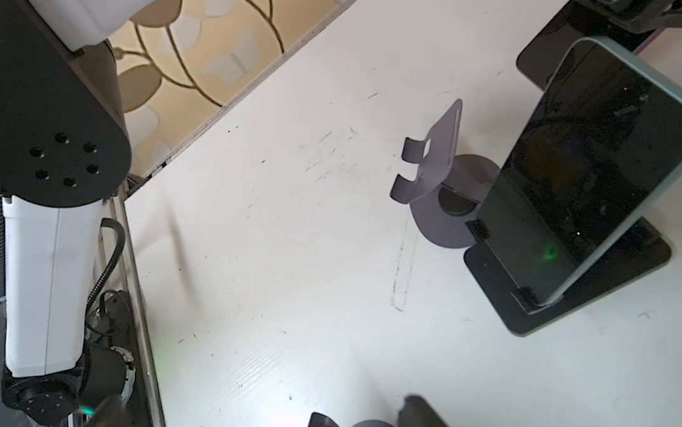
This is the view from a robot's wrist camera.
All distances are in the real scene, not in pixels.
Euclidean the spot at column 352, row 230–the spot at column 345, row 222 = 0.012 metres
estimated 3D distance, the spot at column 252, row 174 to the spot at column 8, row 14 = 0.364 metres
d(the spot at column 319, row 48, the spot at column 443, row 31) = 0.150 metres
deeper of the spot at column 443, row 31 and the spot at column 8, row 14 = The spot at column 443, row 31
